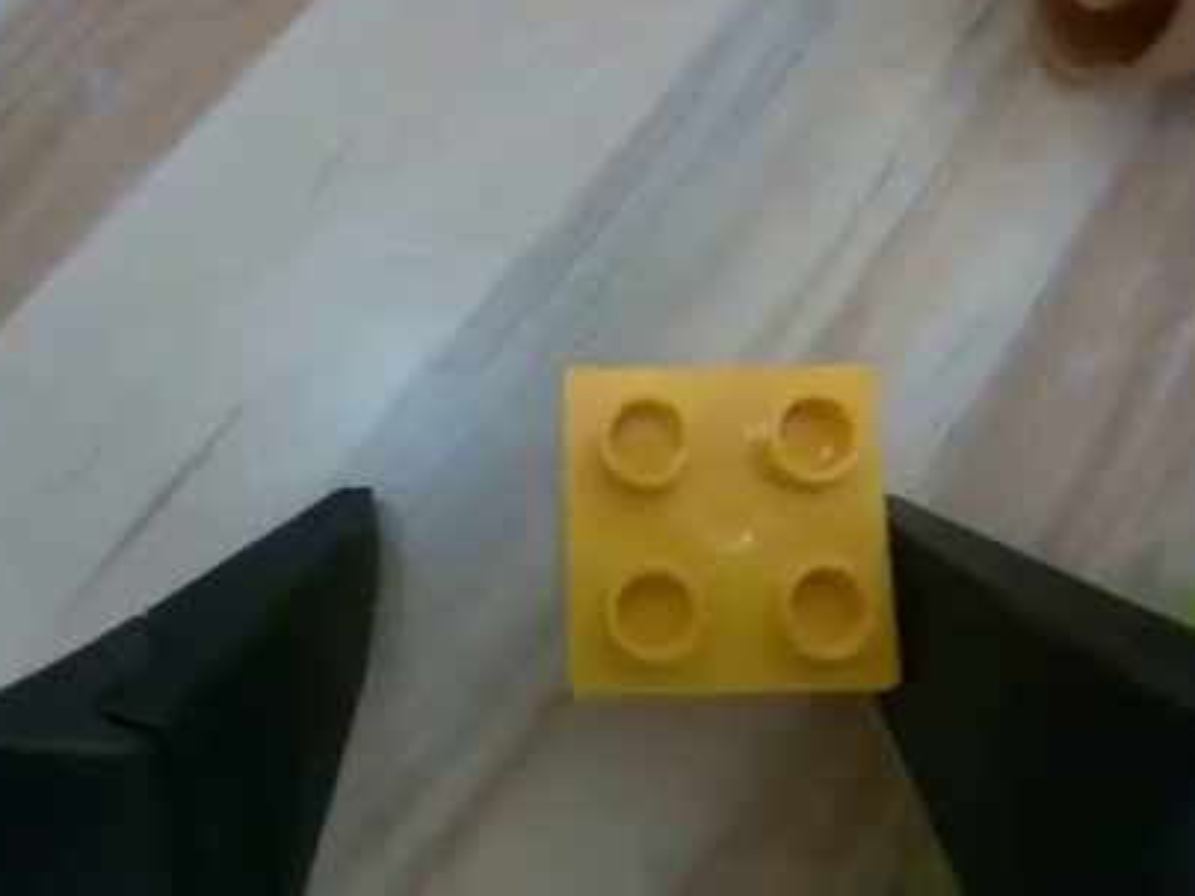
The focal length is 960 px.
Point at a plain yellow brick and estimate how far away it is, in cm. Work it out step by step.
Location: (732, 533)
Edges: (727, 367), (734, 692)
Apparent span = √((734 - 727)² + (692 - 367)²) = 325 px
Real span ≈ 3.2 cm
Distance = focal length · real span / apparent span = 960 · 3.2 / 325 = 9.5 cm
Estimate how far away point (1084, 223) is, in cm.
12.1
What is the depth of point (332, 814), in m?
0.106
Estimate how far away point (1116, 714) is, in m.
0.064
